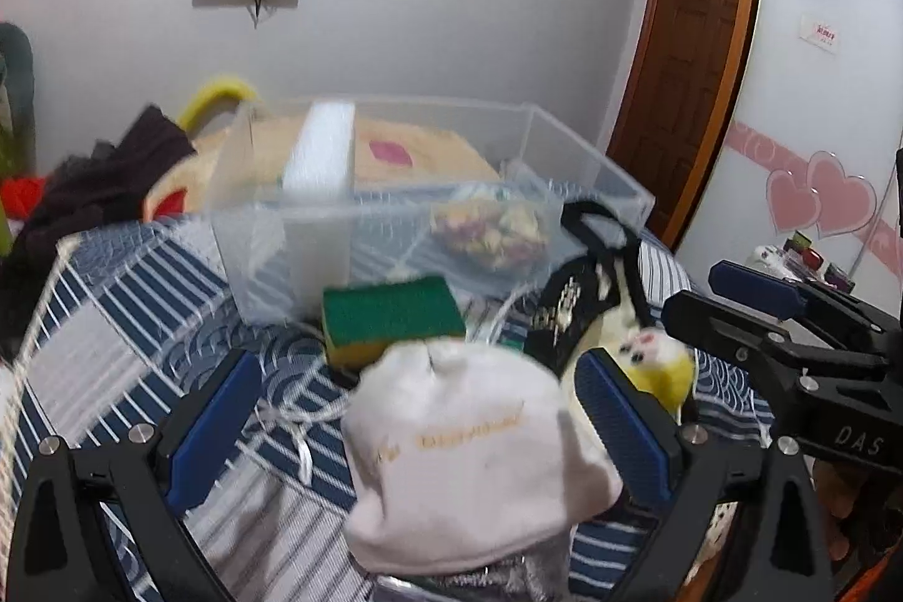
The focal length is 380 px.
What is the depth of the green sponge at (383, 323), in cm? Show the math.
True size: about 6.4 cm
Endpoints: (324, 331), (460, 314)
Size in the image = sqrt((460 - 324)^2 + (331 - 314)^2) = 137 px
Depth = focal length * true size / size in the image = 380 * 6.4 / 137 = 17.8 cm
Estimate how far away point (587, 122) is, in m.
2.055
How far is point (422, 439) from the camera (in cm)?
11.1
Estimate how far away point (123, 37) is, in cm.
94.6
